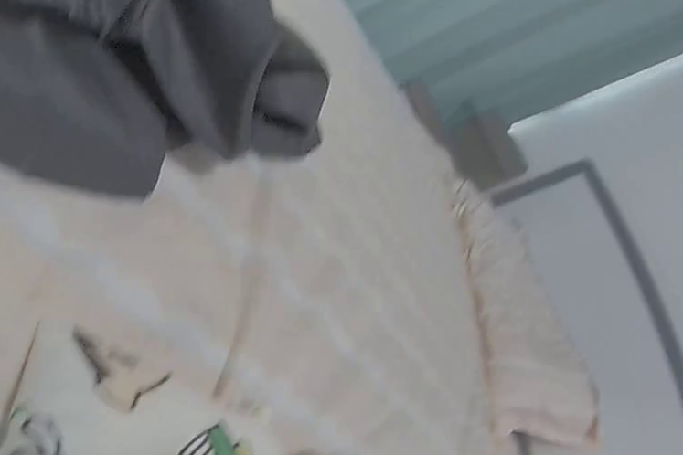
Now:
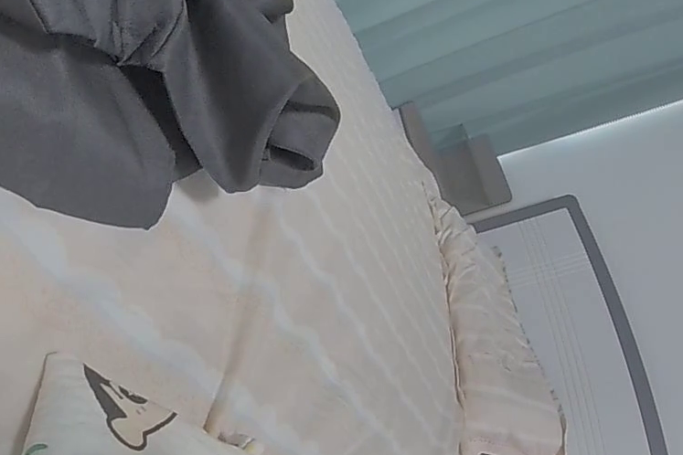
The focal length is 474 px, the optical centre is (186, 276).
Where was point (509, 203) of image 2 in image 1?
[525, 173]
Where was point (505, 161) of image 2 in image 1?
[516, 131]
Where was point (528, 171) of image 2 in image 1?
[540, 139]
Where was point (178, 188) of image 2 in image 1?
[171, 159]
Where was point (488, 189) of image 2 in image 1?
[503, 162]
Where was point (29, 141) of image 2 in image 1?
[10, 112]
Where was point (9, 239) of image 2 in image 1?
out of view
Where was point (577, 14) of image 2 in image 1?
out of view
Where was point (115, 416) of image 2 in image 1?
[104, 377]
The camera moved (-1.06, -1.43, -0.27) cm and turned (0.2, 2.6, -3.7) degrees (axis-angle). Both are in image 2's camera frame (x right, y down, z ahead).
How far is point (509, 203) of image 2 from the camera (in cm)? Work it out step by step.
In image 1: (525, 173)
Lens distortion: too large to triangulate
Depth ≈ 145.2 cm
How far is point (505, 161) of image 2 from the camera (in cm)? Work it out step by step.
In image 1: (516, 131)
Lens distortion: too large to triangulate
Depth ≈ 155.2 cm
